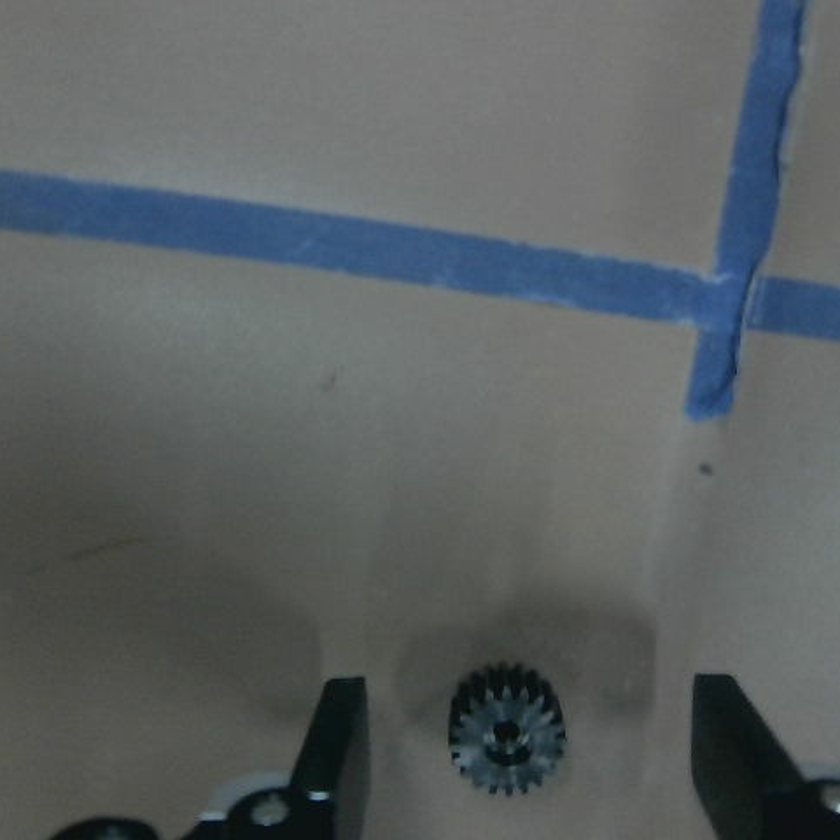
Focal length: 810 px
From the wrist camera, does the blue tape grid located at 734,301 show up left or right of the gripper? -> right
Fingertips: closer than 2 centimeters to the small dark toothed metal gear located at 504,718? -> yep
